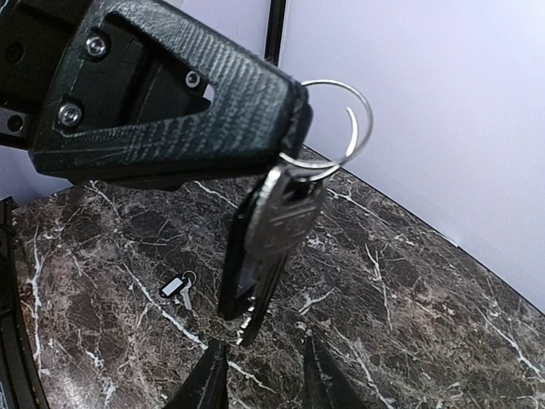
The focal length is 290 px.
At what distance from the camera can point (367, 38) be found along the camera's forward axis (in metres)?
0.538

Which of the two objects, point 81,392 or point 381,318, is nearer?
point 81,392

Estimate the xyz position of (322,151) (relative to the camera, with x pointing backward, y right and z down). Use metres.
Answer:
(-0.749, 0.152, -0.142)

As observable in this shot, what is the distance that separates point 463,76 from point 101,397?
738 mm

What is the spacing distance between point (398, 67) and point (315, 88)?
0.233 meters

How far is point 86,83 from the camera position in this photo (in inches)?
2.68

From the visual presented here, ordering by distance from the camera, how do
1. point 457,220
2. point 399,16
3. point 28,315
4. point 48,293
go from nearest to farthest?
point 28,315 → point 48,293 → point 399,16 → point 457,220

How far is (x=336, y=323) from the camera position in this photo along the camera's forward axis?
0.367 m

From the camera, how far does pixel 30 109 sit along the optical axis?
74 mm

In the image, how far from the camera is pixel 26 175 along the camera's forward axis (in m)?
0.471

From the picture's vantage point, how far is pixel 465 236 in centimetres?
51.8

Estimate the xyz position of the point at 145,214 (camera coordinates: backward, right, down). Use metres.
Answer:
(-0.489, -0.212, 0.016)

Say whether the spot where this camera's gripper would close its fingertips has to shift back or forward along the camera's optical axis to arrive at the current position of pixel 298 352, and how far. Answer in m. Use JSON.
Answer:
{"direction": "forward", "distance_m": 0.236}

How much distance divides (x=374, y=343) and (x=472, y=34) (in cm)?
54.3

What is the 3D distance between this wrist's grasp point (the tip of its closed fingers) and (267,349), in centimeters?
26.7

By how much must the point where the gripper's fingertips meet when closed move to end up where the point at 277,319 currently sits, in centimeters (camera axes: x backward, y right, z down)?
(-27.0, 1.6, 9.9)

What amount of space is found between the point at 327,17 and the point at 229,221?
0.525 meters

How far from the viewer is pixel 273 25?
0.688 metres

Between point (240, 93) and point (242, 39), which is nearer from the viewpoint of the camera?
point (240, 93)

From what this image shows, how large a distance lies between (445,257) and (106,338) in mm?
578

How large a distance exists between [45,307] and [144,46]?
1.341 feet

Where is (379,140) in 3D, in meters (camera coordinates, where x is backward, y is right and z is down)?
(-0.613, 0.259, -0.146)

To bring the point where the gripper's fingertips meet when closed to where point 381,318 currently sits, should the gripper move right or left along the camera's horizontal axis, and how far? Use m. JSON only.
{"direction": "right", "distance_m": 0.169}

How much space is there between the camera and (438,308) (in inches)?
15.45

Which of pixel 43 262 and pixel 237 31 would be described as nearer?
pixel 43 262

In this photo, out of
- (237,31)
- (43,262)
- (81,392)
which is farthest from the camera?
(237,31)

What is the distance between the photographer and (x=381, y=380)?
0.301 metres
